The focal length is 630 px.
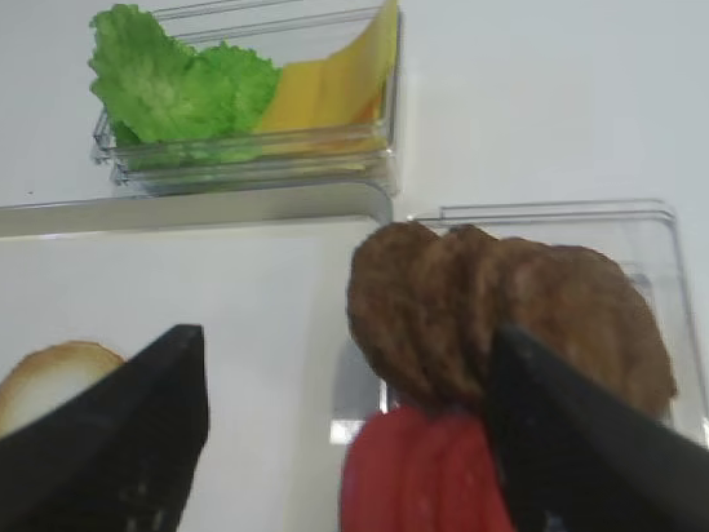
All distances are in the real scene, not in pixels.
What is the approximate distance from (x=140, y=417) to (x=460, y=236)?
24.4cm

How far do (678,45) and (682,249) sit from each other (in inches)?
6.28

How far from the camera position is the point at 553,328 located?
282mm

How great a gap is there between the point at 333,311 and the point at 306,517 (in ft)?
0.37

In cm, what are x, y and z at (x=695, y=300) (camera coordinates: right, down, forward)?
(17.6, 1.7, 33.1)

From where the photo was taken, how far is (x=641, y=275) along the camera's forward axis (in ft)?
1.10

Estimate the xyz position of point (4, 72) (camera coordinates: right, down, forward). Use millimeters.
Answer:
(-333, -184, 596)

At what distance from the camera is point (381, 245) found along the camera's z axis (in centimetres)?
29.7

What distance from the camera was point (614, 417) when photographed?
85mm

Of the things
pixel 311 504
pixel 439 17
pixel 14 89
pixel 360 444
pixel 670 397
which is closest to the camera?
pixel 360 444

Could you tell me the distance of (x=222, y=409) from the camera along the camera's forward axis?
0.36 metres

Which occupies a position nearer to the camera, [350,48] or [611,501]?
[611,501]

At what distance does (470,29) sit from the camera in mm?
475

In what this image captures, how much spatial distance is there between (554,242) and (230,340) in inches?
7.75

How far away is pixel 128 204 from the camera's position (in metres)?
0.44

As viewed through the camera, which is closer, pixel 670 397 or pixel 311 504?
pixel 670 397

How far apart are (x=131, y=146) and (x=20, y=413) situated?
17.2 cm

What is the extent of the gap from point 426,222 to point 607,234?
3.92 inches

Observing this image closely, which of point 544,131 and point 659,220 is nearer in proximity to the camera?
point 659,220

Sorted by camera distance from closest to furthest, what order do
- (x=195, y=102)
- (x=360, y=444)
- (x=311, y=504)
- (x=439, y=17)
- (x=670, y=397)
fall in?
1. (x=360, y=444)
2. (x=670, y=397)
3. (x=311, y=504)
4. (x=195, y=102)
5. (x=439, y=17)

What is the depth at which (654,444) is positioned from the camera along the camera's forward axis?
77mm

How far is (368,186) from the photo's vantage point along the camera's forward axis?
1.287 feet

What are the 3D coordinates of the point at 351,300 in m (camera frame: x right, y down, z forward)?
(-0.001, 0.015, 0.283)
